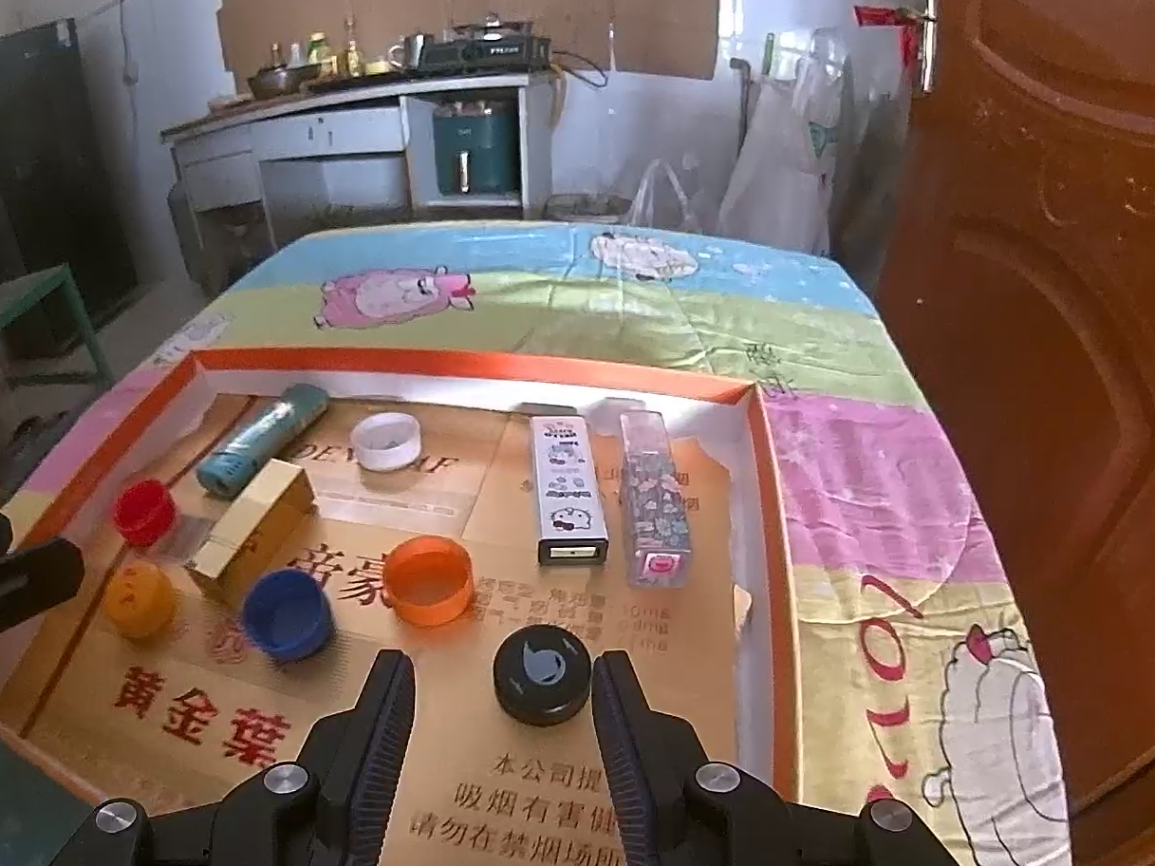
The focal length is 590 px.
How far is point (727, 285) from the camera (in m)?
0.392
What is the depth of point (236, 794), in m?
0.072
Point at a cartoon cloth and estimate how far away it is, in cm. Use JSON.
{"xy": [878, 470], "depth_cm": 24.4}
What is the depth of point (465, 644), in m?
0.188
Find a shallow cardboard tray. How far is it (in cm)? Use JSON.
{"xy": [770, 531], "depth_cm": 18.9}
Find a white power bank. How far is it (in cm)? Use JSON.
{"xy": [569, 489], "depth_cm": 22.1}
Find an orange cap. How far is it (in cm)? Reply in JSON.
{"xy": [429, 577], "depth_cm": 19.7}
